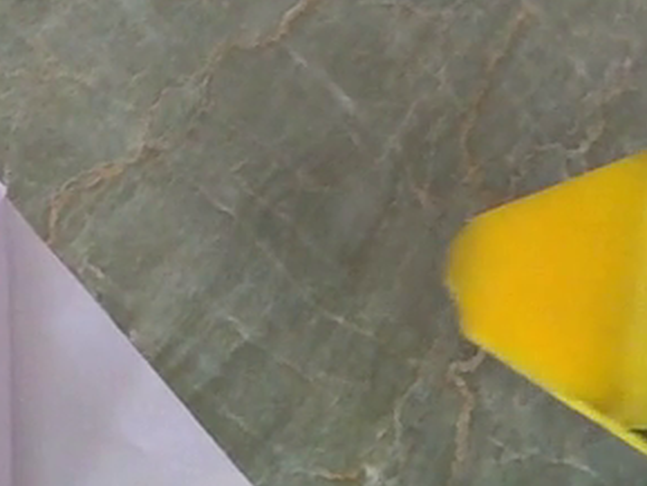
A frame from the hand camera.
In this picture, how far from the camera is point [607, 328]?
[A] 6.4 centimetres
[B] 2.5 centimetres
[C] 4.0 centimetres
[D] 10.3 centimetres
D
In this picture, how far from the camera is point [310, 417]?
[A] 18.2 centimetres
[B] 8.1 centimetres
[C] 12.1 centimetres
A
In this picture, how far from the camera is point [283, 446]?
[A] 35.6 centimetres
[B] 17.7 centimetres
B
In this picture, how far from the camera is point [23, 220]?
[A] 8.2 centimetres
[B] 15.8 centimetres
B
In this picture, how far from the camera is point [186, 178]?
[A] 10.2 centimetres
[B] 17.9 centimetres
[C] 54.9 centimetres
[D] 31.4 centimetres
B
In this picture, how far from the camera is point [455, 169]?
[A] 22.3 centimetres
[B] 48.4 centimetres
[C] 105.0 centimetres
A
